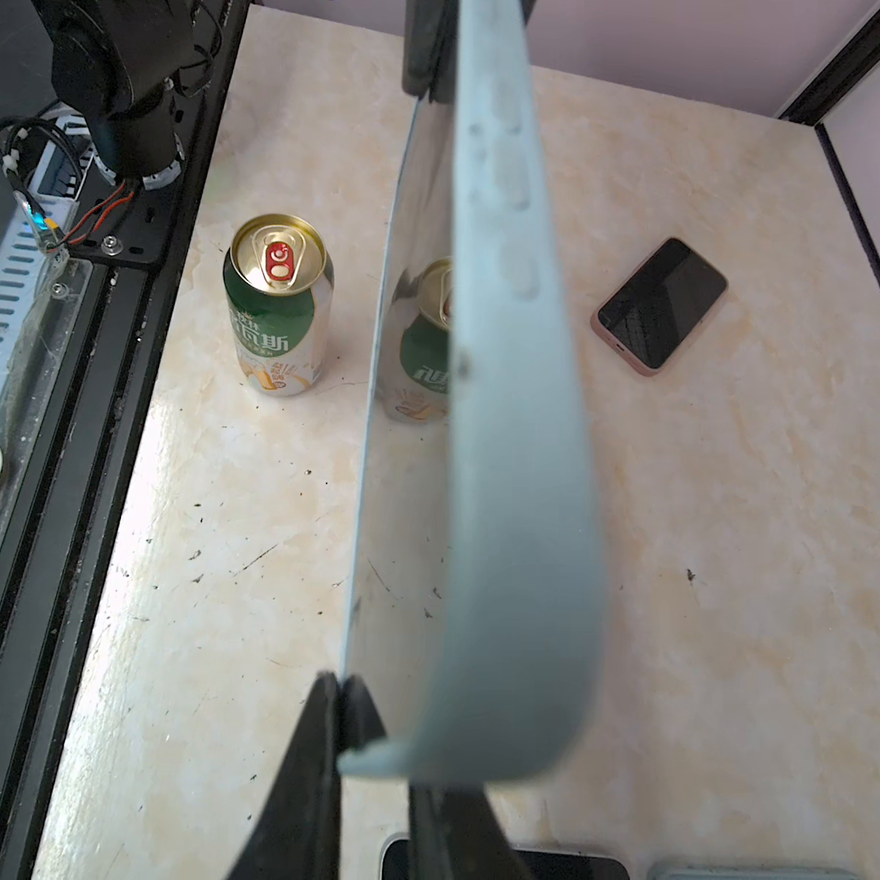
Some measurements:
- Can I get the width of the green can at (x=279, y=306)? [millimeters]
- 62 mm.
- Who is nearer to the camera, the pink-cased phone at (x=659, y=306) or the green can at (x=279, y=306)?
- The green can.
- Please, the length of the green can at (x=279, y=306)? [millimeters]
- 115 mm.
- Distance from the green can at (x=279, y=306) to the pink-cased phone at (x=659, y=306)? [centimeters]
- 36.2 cm.
